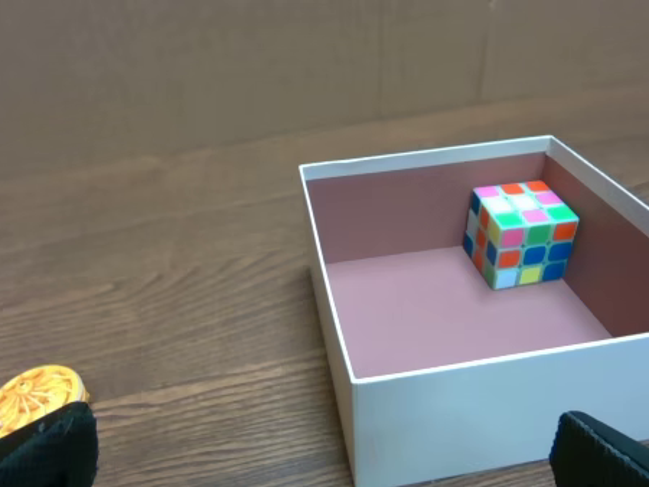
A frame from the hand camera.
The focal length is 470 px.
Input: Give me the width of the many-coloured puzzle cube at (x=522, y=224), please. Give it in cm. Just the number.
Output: 8.1
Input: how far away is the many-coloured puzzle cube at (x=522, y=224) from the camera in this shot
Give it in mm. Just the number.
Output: 316
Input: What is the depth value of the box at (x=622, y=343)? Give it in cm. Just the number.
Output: 18.9
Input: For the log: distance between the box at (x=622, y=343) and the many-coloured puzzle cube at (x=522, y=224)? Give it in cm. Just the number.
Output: 14.0
